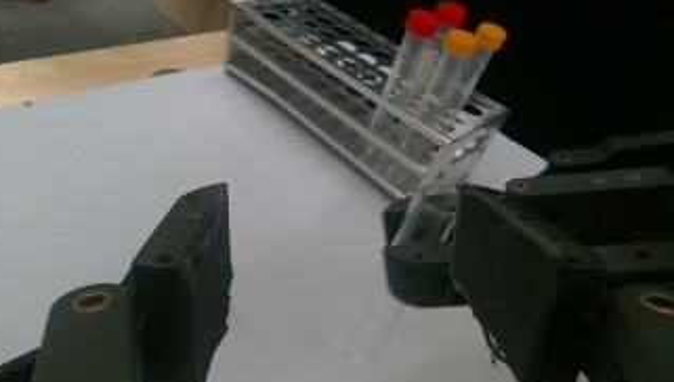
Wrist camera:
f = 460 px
closer to camera: the surface at x=402, y=187 or the surface at x=59, y=336?
The surface at x=59, y=336
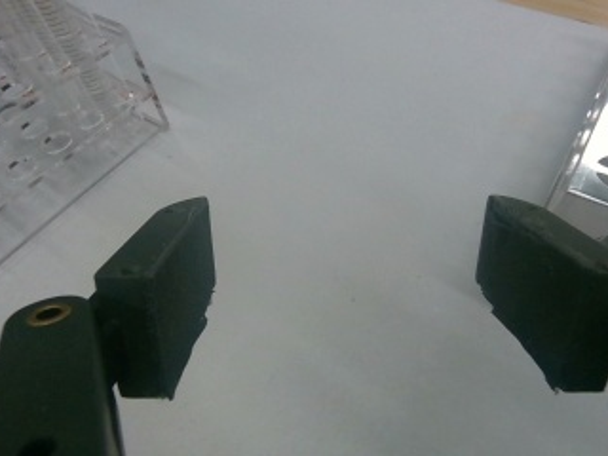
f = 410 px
closer to camera: the surface at x=282, y=164 or the surface at x=417, y=335?
The surface at x=417, y=335
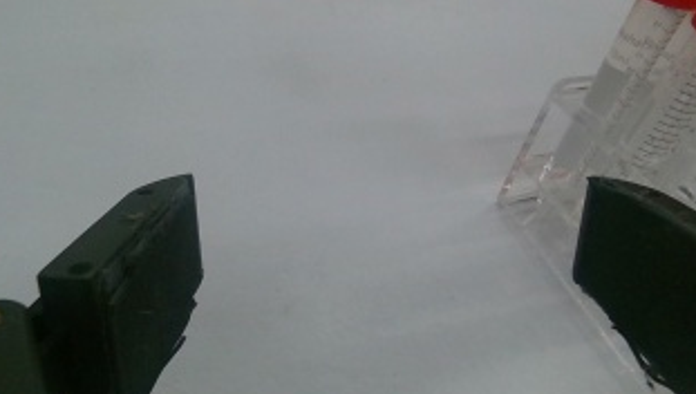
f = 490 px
closer to camera: the surface at x=135, y=59 or the surface at x=298, y=218?
The surface at x=298, y=218
